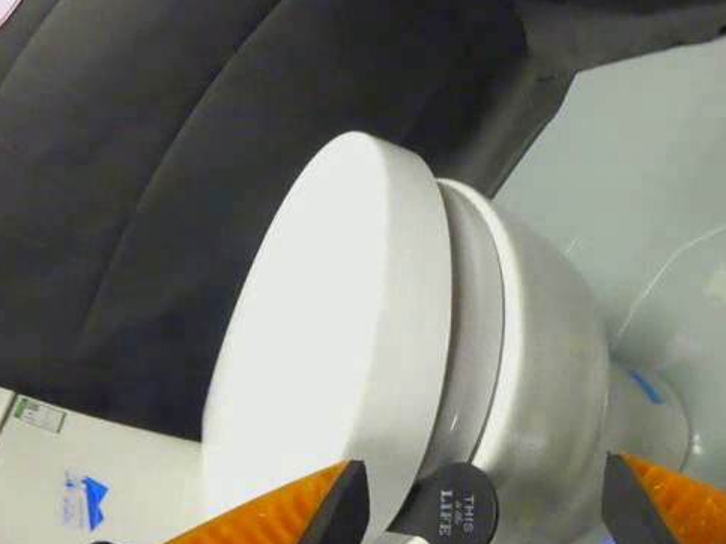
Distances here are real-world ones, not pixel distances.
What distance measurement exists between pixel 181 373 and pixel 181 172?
0.426m

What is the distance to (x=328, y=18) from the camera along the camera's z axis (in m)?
0.744

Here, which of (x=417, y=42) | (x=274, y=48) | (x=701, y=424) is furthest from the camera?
(x=417, y=42)

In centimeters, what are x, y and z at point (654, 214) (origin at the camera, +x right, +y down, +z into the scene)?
(37.2, -8.8, 55.2)

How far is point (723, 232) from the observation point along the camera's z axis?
0.434 m

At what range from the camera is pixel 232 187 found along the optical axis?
810 millimetres

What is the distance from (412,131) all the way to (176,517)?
2.609 feet

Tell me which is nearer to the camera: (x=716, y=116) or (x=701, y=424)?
(x=701, y=424)

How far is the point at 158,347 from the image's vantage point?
867 millimetres

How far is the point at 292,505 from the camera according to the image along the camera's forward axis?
4.67 inches

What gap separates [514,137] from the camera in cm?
93.1

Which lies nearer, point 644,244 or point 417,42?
point 644,244

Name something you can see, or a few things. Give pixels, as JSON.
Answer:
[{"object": "toilet lid", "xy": [331, 325]}]

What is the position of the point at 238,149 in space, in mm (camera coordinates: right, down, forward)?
(-217, -229, 789)

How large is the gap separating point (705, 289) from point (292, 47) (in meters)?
0.740

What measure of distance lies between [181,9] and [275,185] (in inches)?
15.42

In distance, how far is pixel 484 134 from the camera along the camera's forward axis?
3.070 ft

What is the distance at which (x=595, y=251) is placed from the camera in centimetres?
62.7
